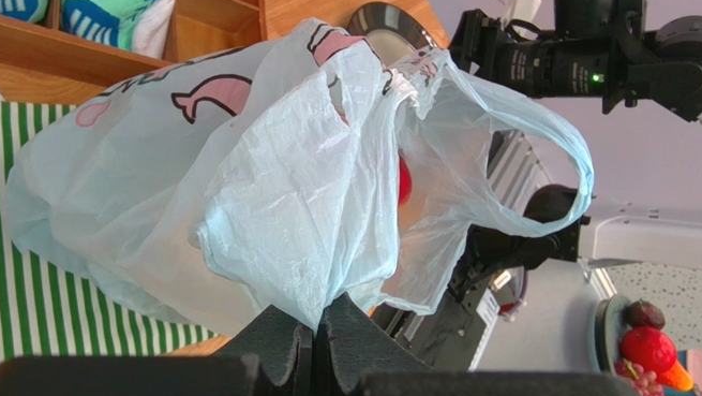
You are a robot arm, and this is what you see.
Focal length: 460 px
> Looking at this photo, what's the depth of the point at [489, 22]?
Approx. 49.1cm.
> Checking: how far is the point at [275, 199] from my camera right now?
Approx. 10.7cm.
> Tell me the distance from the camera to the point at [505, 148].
Approx. 81.7cm.
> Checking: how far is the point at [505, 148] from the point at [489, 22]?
Approx. 36.2cm.
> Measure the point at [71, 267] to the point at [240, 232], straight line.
Approx. 25.3cm.
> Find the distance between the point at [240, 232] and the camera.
Approx. 10.3cm.
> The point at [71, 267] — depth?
Approx. 29.3cm.
